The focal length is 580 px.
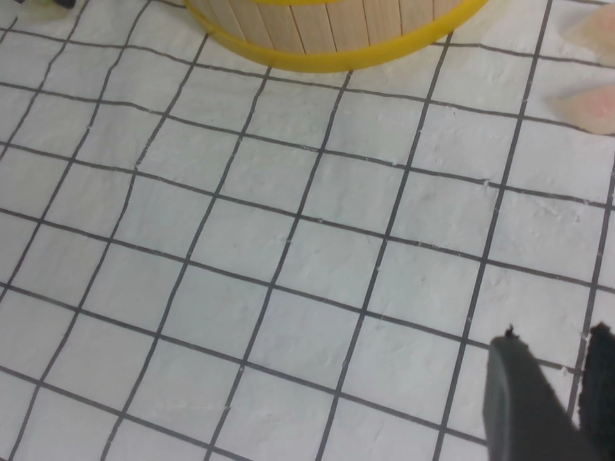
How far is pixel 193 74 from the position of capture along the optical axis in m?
0.364

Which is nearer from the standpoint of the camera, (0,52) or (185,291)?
(185,291)

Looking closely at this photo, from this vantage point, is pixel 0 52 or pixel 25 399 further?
pixel 0 52

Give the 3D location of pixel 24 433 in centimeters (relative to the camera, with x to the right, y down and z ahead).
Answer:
(-14.3, 10.2, 29.7)

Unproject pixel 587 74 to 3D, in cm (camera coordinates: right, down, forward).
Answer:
(14.7, -8.2, 30.3)

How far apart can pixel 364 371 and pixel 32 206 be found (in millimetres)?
222

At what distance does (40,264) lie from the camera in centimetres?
33.6

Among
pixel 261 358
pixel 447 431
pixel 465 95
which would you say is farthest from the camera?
pixel 465 95

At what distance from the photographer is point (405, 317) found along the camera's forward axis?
10.84 inches

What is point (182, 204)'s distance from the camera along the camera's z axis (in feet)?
1.079

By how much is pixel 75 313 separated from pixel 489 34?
27.5 centimetres

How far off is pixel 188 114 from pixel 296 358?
16.4 cm

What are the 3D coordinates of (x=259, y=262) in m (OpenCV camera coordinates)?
(-0.025, 0.017, 0.305)

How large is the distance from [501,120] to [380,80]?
2.81 inches

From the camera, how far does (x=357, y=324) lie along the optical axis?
27.9cm

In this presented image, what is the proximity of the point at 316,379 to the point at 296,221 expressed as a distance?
84 mm

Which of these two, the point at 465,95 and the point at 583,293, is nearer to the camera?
the point at 583,293

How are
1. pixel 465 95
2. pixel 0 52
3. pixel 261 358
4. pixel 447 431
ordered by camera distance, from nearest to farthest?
pixel 447 431 < pixel 261 358 < pixel 465 95 < pixel 0 52

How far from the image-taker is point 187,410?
0.283 metres

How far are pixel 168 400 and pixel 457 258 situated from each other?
0.517 ft

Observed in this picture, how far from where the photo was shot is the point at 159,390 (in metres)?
0.290

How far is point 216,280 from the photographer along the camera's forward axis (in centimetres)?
30.6

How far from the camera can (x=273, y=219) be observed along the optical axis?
31.2 centimetres
